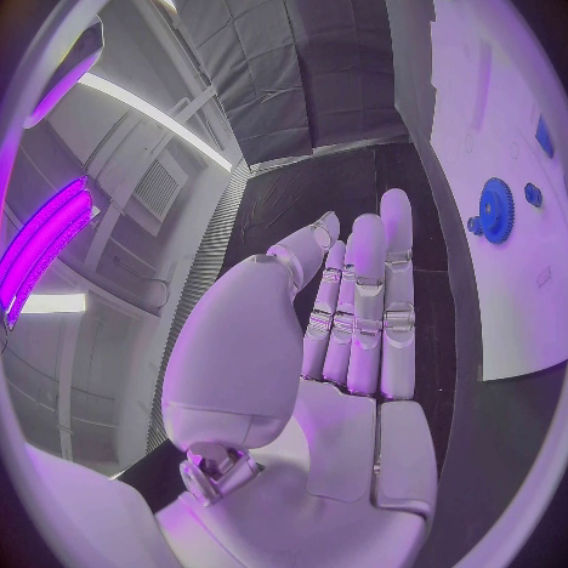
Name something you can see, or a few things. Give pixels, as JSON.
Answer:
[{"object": "blue gear", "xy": [494, 209]}]

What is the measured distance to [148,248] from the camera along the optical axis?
140.3 cm

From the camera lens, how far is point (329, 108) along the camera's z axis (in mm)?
841

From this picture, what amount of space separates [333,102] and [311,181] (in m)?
0.473

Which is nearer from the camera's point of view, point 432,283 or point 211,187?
point 432,283

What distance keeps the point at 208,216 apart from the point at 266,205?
0.737m

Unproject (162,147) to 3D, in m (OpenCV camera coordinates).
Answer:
(-1.167, -1.035, 1.123)

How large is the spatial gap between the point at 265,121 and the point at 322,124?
41.3cm

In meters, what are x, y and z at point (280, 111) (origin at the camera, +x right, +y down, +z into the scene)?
(-0.028, -0.960, 0.911)

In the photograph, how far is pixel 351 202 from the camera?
0.839 m

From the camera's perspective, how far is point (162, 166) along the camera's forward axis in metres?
1.373

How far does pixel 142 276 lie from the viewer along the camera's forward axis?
1.384 m

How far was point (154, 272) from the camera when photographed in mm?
1456

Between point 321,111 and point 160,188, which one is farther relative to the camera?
point 160,188

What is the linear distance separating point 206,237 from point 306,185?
909 millimetres

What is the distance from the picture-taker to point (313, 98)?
81.7 centimetres

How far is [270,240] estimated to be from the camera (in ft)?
3.228

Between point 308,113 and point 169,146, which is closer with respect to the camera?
point 308,113
